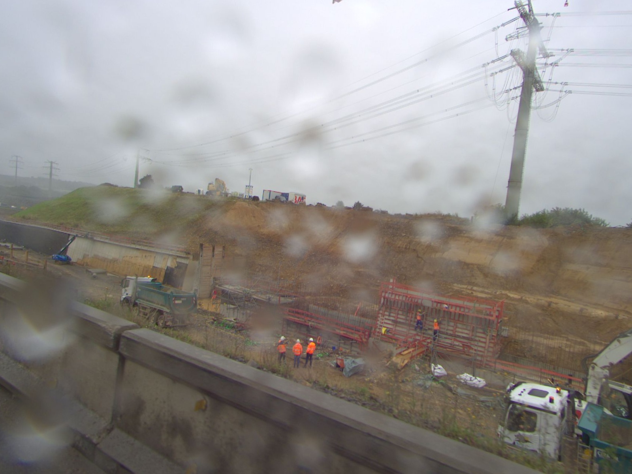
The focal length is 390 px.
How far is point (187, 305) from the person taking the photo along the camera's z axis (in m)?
33.5

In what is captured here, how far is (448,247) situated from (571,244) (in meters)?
15.7

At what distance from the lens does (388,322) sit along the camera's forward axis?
3544 centimetres

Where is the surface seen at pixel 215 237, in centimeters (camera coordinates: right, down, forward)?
(-1580, 15, 6142)

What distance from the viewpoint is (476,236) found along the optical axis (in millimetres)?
58065

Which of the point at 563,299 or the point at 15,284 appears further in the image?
the point at 563,299

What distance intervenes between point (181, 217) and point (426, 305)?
53.2 meters

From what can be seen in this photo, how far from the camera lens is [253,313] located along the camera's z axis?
142 ft

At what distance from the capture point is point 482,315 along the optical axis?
30.2 m

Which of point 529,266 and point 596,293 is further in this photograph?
point 529,266

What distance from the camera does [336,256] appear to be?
60.0 meters

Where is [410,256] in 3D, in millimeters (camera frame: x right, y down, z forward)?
(14241, 2856, 58751)

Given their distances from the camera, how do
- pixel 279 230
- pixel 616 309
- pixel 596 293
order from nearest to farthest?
pixel 616 309
pixel 596 293
pixel 279 230

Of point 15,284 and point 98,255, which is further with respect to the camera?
point 98,255

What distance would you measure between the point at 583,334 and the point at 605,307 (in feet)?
22.4

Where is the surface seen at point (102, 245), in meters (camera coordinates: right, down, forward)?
(-39.13, 1.41, 71.74)

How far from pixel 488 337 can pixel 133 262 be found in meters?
54.3

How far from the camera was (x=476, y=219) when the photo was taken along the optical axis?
234 feet

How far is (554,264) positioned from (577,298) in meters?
6.63

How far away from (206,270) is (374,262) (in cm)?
2498

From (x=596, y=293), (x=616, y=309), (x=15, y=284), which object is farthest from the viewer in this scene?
(x=596, y=293)

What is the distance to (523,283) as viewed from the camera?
161 ft

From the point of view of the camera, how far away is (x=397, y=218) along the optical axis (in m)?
68.2
